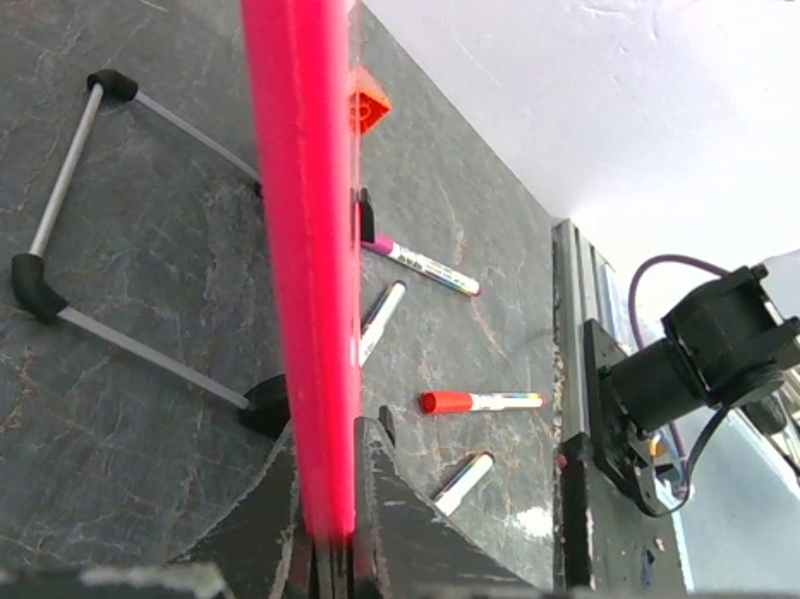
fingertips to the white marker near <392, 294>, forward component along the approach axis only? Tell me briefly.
Something like 21.8 centimetres.

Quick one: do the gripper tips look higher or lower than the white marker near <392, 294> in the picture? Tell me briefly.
The gripper tips are lower in the picture.

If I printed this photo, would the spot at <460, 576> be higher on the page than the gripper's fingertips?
No.

